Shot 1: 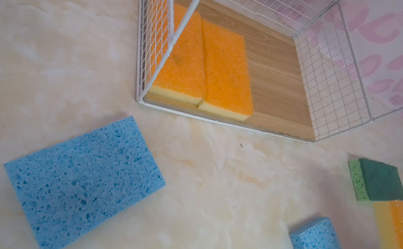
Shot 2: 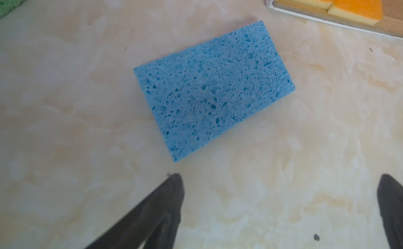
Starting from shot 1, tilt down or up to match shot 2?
down
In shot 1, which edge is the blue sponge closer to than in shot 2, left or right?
left
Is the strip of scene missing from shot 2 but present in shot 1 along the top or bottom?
top
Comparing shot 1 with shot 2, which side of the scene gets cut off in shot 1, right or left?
left
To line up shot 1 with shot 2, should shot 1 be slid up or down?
up
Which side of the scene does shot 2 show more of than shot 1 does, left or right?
left
